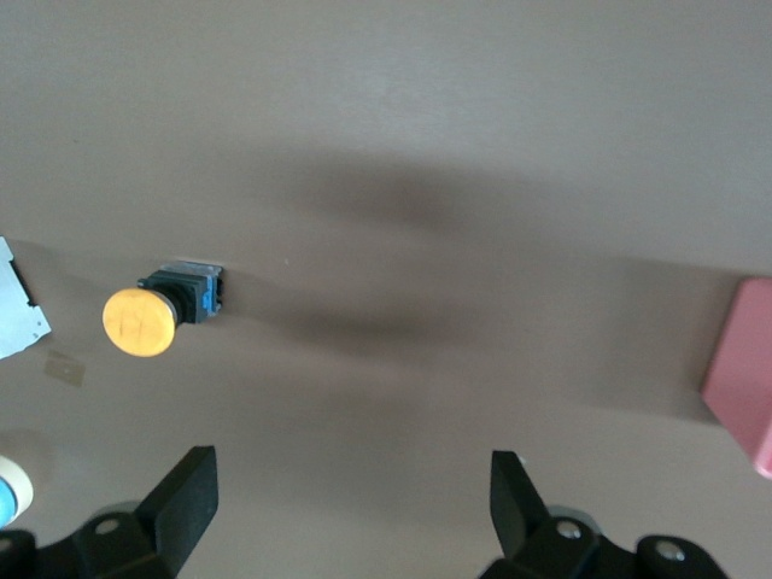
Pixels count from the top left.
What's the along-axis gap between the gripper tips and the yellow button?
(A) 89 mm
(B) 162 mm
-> (A)
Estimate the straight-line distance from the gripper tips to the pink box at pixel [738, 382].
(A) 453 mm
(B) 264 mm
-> (B)
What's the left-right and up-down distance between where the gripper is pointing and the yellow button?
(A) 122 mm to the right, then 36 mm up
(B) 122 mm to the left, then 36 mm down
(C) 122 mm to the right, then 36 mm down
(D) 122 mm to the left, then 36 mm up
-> (D)
